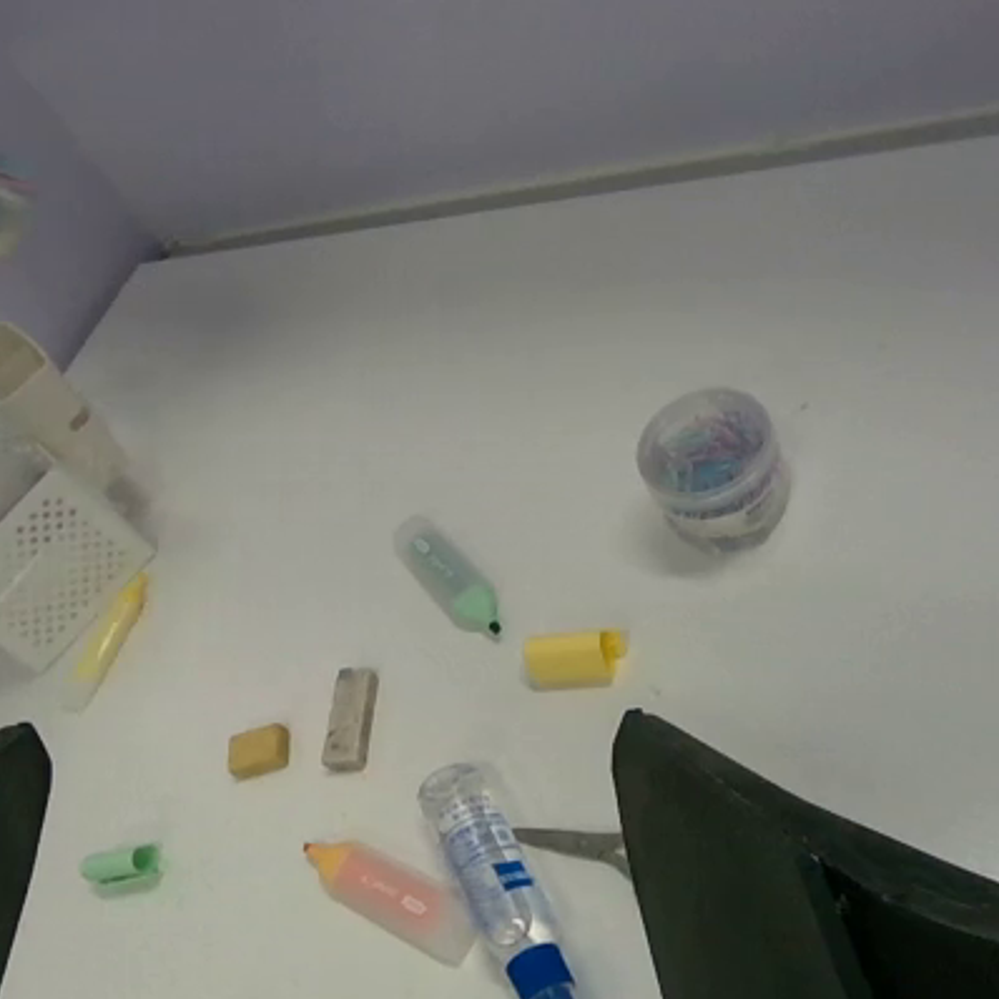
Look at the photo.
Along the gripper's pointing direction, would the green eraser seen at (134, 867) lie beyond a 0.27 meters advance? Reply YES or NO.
NO
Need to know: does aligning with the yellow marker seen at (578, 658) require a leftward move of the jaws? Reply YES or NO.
NO
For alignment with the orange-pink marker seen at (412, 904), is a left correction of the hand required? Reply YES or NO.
NO
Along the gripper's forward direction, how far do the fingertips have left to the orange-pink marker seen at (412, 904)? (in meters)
About 0.100 meters, forward only.
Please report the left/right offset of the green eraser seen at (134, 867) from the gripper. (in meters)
That's 0.116 meters to the left.
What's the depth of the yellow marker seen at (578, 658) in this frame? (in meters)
Depth: 0.450 meters.
